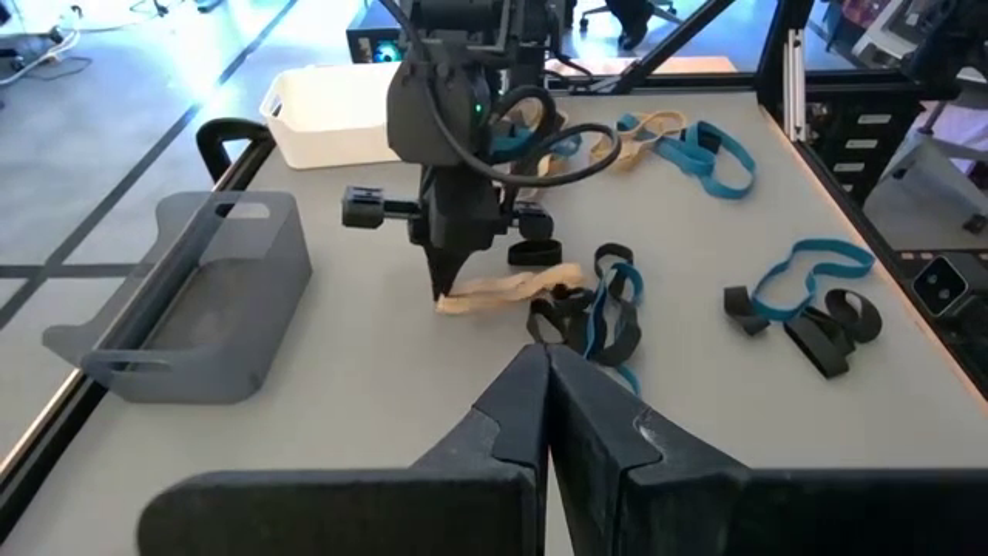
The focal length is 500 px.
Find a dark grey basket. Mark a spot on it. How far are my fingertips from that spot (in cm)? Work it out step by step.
Where the fingertips would meet: at (544, 370), depth ≈ 11.0 cm
Dark grey basket: at (196, 284), depth ≈ 50.1 cm
Forward = object depth - fingertip depth = 50.1 - 11.0 = 39.1 cm
Right of the fingertips ≈ -31.5 cm
Down from the fingertips ≈ -1.7 cm
Straight-line distance = √(forward² + right² + down²) = √(39.1² + (-31.5)² + (-1.7)²) = 50.2 cm
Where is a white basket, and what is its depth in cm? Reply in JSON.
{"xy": [324, 107], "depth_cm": 73.5}
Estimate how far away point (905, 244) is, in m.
1.506
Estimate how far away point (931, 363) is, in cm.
40.4
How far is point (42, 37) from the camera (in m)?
3.385
